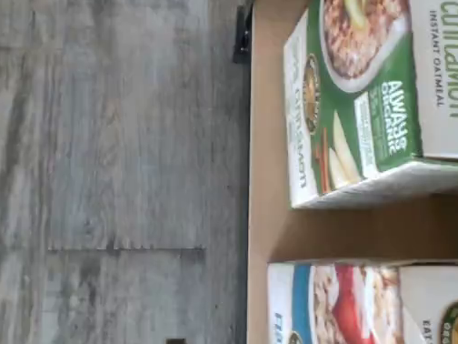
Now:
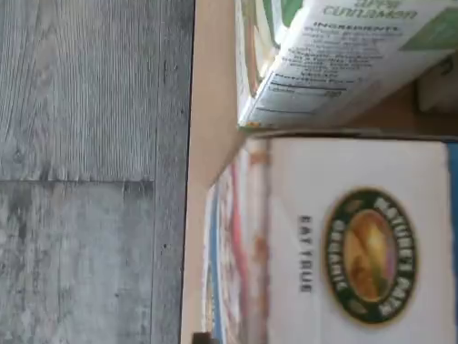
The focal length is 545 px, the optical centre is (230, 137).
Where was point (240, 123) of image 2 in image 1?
[294, 206]
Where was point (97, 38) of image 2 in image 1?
[154, 124]
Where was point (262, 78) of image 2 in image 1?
[337, 189]
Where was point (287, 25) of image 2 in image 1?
[380, 171]
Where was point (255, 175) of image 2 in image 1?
[391, 292]
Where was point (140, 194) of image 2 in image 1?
[193, 260]
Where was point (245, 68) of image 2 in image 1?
[311, 171]
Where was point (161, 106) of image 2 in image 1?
[210, 182]
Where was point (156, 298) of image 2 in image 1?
out of view
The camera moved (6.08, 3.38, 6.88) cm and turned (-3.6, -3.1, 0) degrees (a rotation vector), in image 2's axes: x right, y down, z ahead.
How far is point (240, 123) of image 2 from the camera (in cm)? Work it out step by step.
Same point in image 1: (294, 206)
Lens distortion: small
Without the rotation = (294, 206) rotated by (3.6, 3.1, 0) degrees = (324, 172)
Disparity in x = 324 - 240 = 84 px
Pixels from centre = 324 - 230 = 94 px
Depth = (focal length × move right - pixels from centre × move ahead) / disparity = (545 × 6.08 - 94 × 6.88) / 84 = (3313.6 - 646.72) / 84 = 2666.88 / 84 = 31.7 cm
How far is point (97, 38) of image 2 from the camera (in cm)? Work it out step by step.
Same point in image 1: (154, 124)
Lens distortion: small
Without the rotation = (154, 124) rotated by (3.6, 3.1, 0) degrees = (184, 90)
Disparity in x = 184 - 97 = 87 px
Pixels from centre = 184 - 230 = -46 px
Depth = (focal length × move right - pixels from centre × move ahead) / disparity = (545 × 6.08 - (-46) × 6.88) / 87 = (3313.6 - (-316.48)) / 87 = 3630.08 / 87 = 41.7 cm
